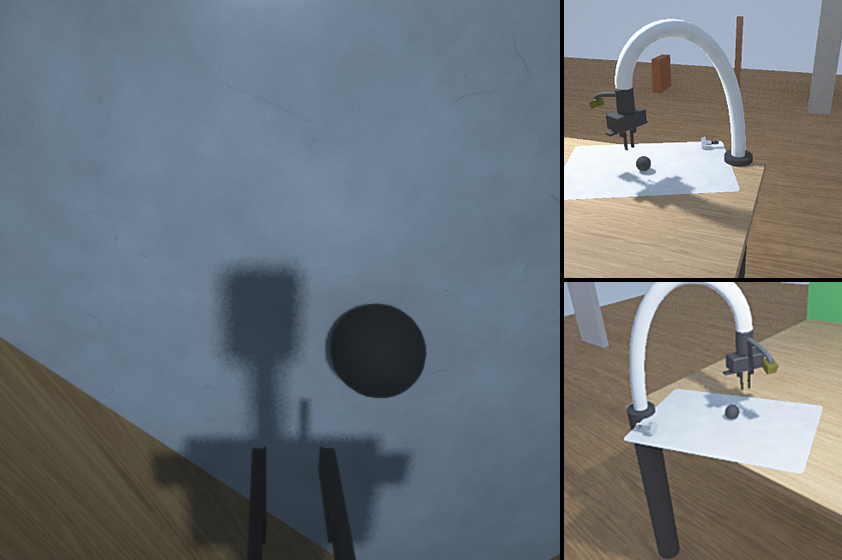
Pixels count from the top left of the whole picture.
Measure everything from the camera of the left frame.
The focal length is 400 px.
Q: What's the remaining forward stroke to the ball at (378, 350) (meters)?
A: 0.05 m
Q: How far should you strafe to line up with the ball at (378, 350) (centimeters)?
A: right: 4 cm
